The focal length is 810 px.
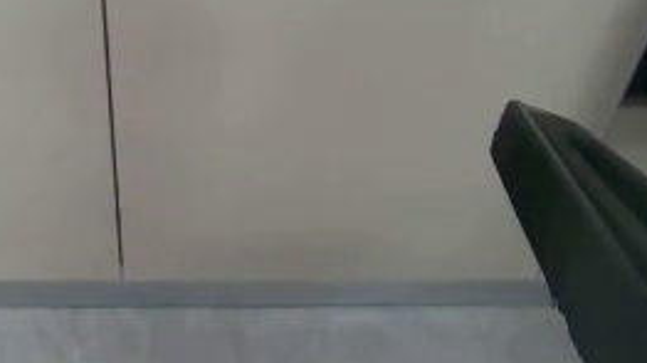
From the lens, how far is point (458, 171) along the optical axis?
73.1 cm

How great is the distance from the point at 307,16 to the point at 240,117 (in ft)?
0.34

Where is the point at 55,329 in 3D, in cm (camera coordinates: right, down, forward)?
(-29.1, 16.4, 84.0)

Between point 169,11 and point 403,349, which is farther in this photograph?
point 403,349

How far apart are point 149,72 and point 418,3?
8.05 inches

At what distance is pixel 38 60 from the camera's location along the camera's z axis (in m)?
0.58

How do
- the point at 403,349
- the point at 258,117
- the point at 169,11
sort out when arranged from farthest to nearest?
1. the point at 403,349
2. the point at 258,117
3. the point at 169,11

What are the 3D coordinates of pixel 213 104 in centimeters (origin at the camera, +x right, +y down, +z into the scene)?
(-8.8, -6.1, 63.8)

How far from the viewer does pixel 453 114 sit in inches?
26.94

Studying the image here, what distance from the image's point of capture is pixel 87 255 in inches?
29.17

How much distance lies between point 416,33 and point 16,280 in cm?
44.2

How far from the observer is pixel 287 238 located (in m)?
0.76

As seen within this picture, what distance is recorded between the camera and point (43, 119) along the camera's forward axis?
24.40 inches

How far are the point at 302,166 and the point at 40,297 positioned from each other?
1.159 ft

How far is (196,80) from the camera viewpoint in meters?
0.62

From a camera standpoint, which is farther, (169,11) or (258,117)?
(258,117)

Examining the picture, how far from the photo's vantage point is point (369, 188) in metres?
0.73

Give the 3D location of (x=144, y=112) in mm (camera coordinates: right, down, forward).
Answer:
(-143, -55, 631)

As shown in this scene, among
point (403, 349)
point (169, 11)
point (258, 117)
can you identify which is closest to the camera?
point (169, 11)

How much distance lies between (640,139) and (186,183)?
378 millimetres

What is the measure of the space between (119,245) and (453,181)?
30.7 centimetres

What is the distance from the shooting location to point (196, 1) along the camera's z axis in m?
0.57
